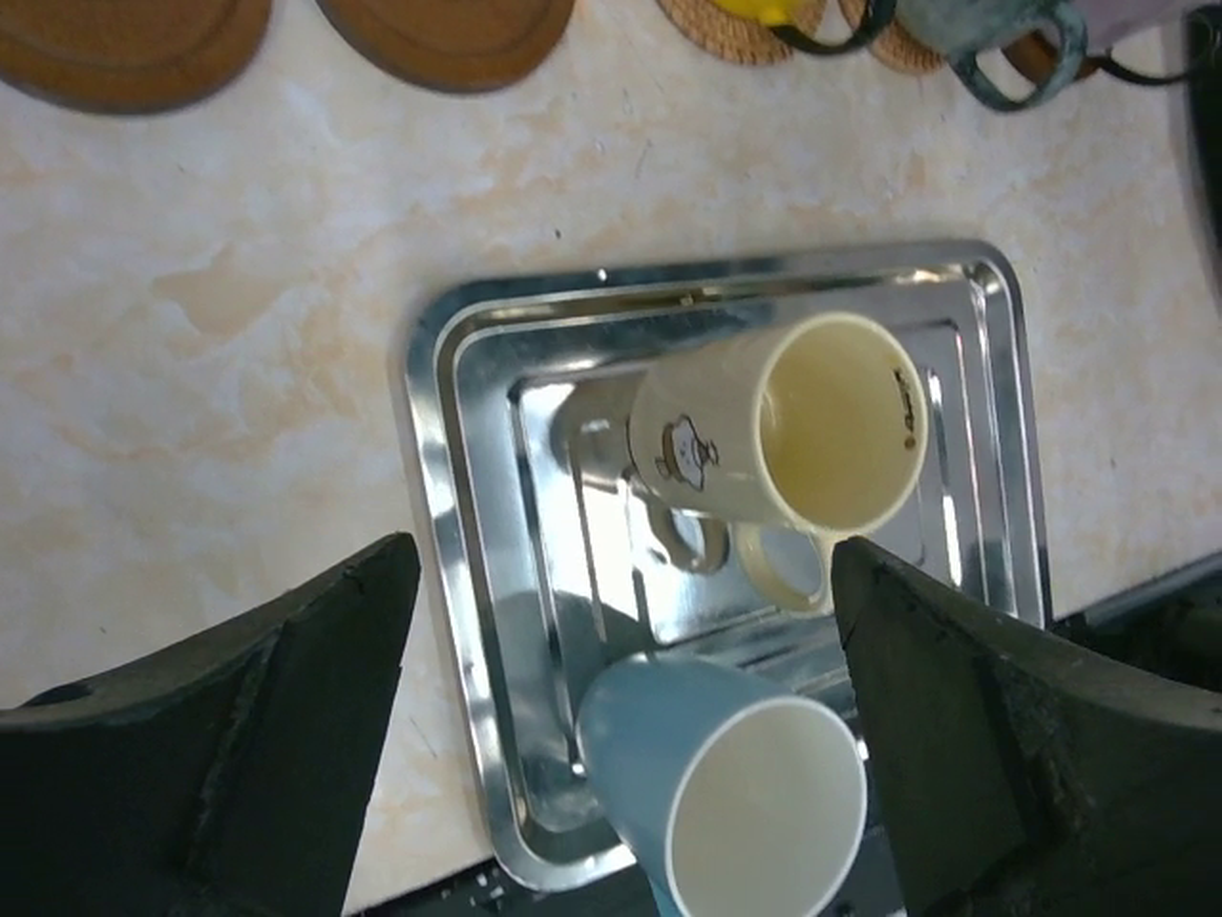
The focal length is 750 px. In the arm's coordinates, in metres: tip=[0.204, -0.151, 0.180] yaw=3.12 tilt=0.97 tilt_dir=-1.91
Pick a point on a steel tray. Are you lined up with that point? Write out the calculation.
Steel tray: at (524, 363)
Going straight down, the gripper lands at: (458, 519)
Error right in the picture ~ 0.028 m
Error up in the picture ~ 0.064 m
Picture right, in the arm's axes = (cos(yaw), sin(yaw)) = (cos(3.12), sin(3.12)) = (-1.000, 0.022)
Picture up, in the arm's axes = (-sin(yaw), cos(yaw)) = (-0.022, -1.000)
Move = error right * picture right + error up * picture up = 0.028 * (-1.000, 0.022) + 0.064 * (-0.022, -1.000) = (-0.029, -0.063) m
New position = tip + move = (0.204, -0.151) + (-0.029, -0.063) = (0.175, -0.214) m
Length of the move = sqrt((-0.029)**2 + (-0.063)**2) = 0.069 m
Lined up (within 0.02 m)? 0.069 >= 0.02, so no
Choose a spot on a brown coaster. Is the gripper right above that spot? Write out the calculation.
Brown coaster: at (134, 56)
Going straight down, the gripper lands at: (458, 519)
Error right in the picture ~ -0.111 m
Error up in the picture ~ 0.155 m
Picture right, in the arm's axes = (cos(yaw), sin(yaw)) = (cos(3.12), sin(3.12)) = (-1.000, 0.022)
Picture up, in the arm's axes = (-sin(yaw), cos(yaw)) = (-0.022, -1.000)
Move = error right * picture right + error up * picture up = -0.111 * (-1.000, 0.022) + 0.155 * (-0.022, -1.000) = (0.108, -0.157) m
New position = tip + move = (0.204, -0.151) + (0.108, -0.157) = (0.312, -0.308) m
Length of the move = sqrt(0.108**2 + (-0.157)**2) = 0.191 m
Lined up (within 0.02 m)? 0.191 >= 0.02, so no
